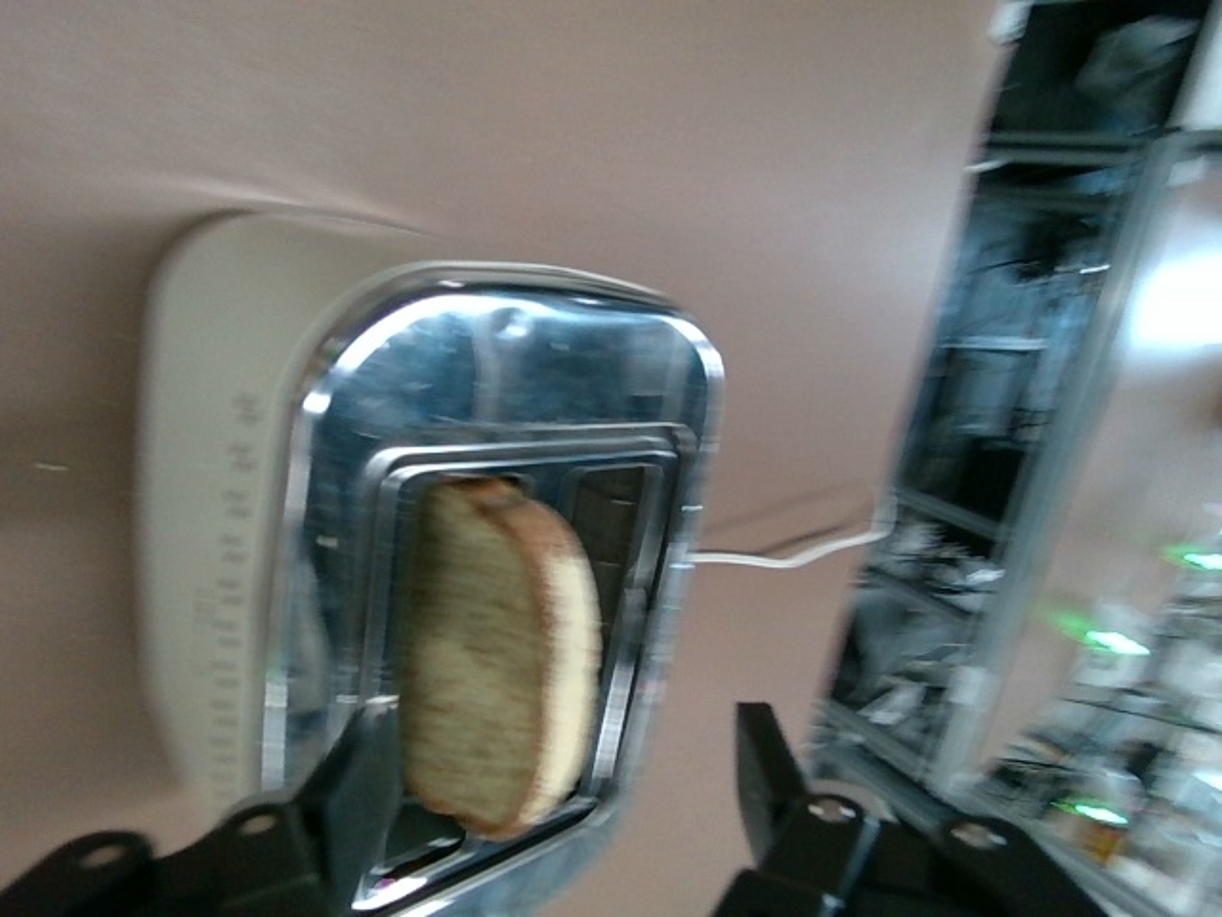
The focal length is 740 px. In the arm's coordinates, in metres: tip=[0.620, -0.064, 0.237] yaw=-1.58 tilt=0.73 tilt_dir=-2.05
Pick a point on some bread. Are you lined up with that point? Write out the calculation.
Bread: pixel (493, 652)
Going straight down, the gripper lands at: (450, 617)
Offset right in the picture ≈ 0.006 m
Offset up in the picture ≈ -0.009 m
Picture right, in the arm's axes = (cos(yaw), sin(yaw)) = (cos(-1.58), sin(-1.58)) = (-0.009, -1.000)
Picture up, in the arm's axes = (-sin(yaw), cos(yaw)) = (1.000, -0.009)
Move = offset right * picture right + offset up * picture up = 0.006 * (-0.009, -1.000) + (-0.009) * (1.000, -0.009) = (-0.009, -0.006) m
Target = tip + move = (0.620, -0.064) + (-0.009, -0.006) = (0.611, -0.070) m
Length of the move = sqrt((-0.009)^2 + (-0.006)^2) = 0.011 m
Lined up (within 0.02 m)? 0.011 < 0.02, so yes
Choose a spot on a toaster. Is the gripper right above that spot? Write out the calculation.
Toaster: pixel (380, 554)
Going straight down, the gripper lands at: (450, 617)
Offset right in the picture ≈ -0.013 m
Offset up in the picture ≈ 0.022 m
Picture right, in the arm's axes = (cos(yaw), sin(yaw)) = (cos(-1.58), sin(-1.58)) = (-0.009, -1.000)
Picture up, in the arm's axes = (-sin(yaw), cos(yaw)) = (1.000, -0.009)
Move = offset right * picture right + offset up * picture up = -0.013 * (-0.009, -1.000) + 0.022 * (1.000, -0.009) = (0.022, 0.013) m
Target = tip + move = (0.620, -0.064) + (0.022, 0.013) = (0.642, -0.051) m
Length of the move = sqrt(0.022^2 + 0.013^2) = 0.026 m
Lined up (within 0.02 m)? 0.026 >= 0.02, so no
